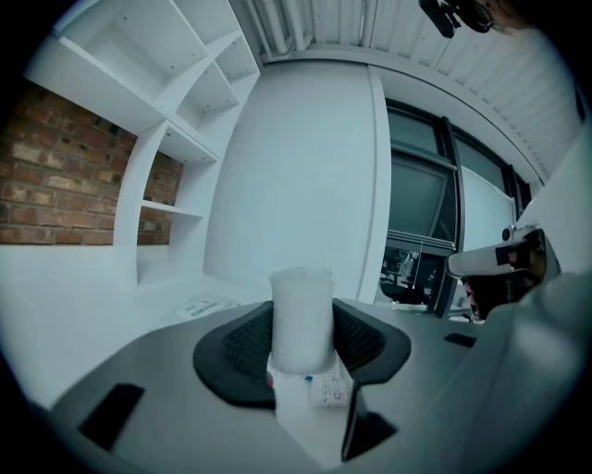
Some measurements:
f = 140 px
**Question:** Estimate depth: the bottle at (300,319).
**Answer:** 7.6 centimetres

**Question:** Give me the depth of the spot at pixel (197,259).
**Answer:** 49.8 centimetres

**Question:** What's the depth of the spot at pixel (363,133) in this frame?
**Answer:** 73.5 centimetres

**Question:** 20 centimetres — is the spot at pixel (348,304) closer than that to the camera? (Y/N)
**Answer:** Y

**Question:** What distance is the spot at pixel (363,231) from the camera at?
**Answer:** 72.5 centimetres

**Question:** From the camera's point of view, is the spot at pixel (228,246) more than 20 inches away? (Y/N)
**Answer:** Y

